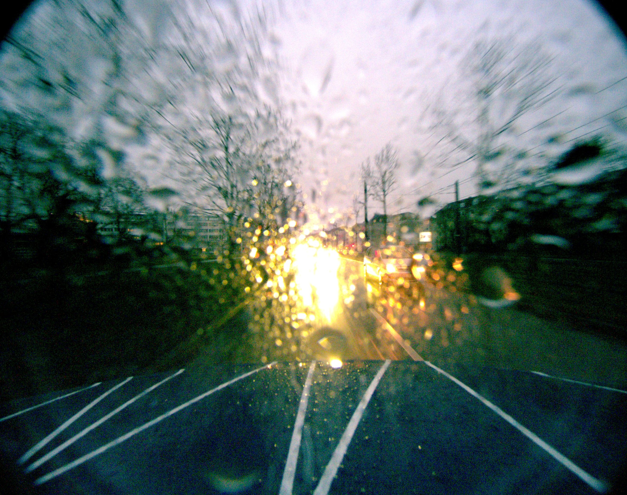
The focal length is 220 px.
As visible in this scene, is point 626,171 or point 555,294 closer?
point 555,294

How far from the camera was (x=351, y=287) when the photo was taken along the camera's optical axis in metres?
9.05

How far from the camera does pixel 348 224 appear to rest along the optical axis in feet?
126

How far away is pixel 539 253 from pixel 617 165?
10.6m

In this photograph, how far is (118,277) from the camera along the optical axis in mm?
11474

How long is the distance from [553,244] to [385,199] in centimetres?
2771

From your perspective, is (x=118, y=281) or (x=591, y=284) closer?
(x=591, y=284)

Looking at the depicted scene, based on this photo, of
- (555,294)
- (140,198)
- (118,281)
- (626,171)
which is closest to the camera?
(555,294)

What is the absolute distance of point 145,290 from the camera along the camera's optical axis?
7783mm

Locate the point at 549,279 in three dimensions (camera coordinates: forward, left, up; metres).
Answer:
(9.31, -9.94, -1.23)

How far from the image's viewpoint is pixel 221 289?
816 cm

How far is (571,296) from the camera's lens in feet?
20.3

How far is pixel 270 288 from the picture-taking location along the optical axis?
931cm

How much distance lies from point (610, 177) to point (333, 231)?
119 feet

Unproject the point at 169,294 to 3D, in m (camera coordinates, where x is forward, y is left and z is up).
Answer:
(7.21, 4.75, -1.45)

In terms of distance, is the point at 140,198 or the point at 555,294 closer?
the point at 555,294

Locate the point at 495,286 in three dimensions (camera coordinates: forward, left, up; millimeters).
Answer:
(7585, -6219, -1252)

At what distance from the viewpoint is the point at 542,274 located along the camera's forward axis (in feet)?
35.9

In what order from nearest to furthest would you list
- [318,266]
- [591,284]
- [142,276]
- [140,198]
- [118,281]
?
[591,284], [118,281], [142,276], [318,266], [140,198]

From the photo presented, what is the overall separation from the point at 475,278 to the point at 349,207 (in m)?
18.7

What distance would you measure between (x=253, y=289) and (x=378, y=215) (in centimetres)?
4554

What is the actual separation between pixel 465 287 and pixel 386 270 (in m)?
2.73

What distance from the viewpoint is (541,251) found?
2819cm
